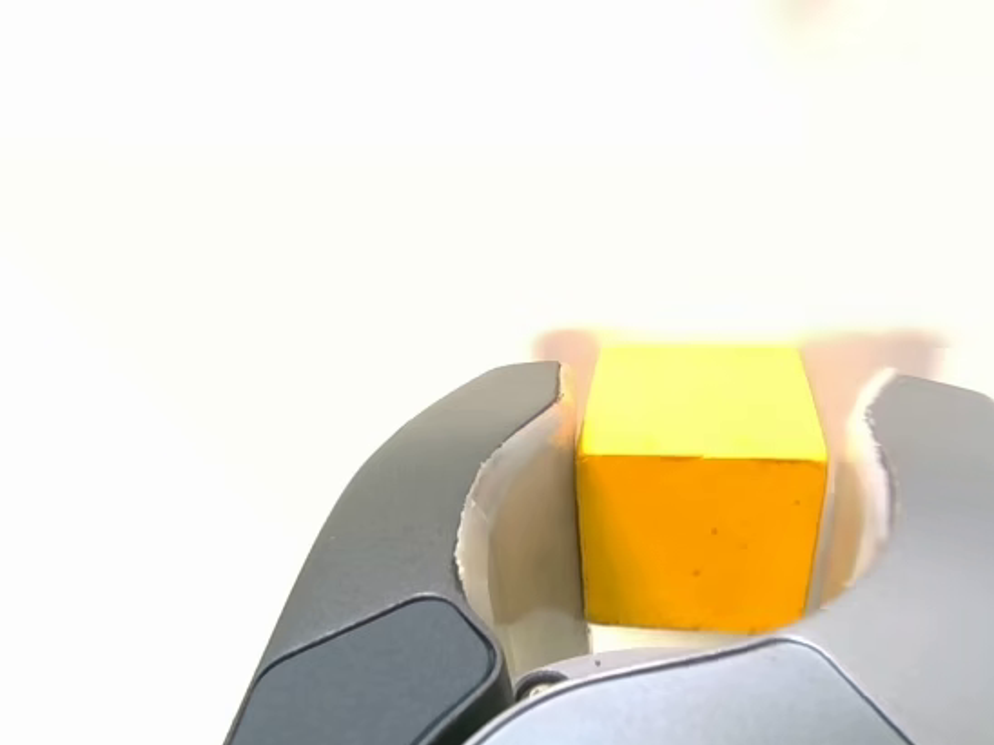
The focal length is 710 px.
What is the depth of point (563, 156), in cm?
12.6
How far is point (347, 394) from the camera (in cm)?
16.2
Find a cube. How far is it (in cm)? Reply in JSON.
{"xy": [701, 492], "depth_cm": 10.6}
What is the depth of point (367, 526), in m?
0.083
